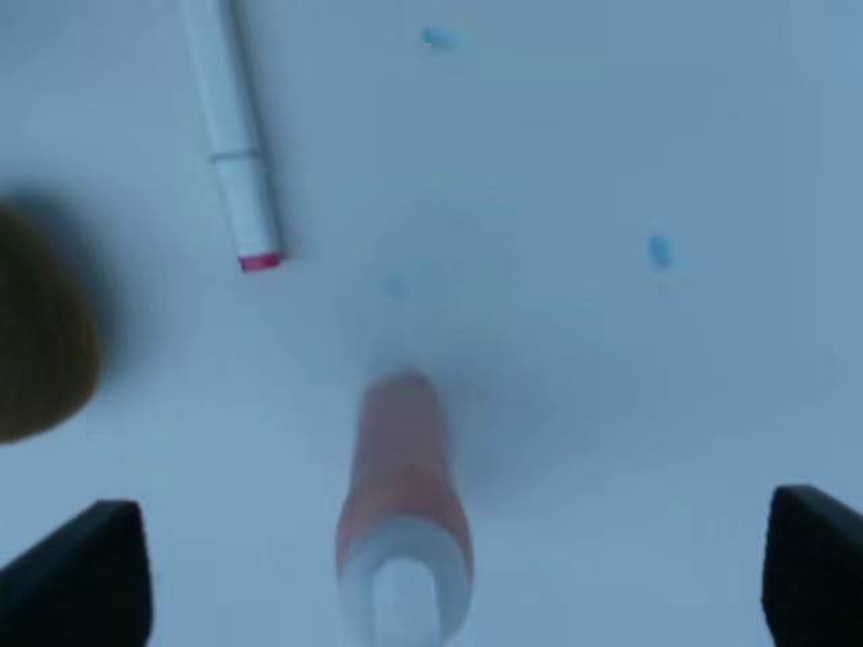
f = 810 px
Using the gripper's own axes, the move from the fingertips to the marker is 6 cm left, 3 cm up and 16 cm forward.
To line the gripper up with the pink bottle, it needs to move 1 cm left.
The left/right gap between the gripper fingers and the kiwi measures 12 cm left.
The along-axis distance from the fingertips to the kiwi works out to 12 cm.
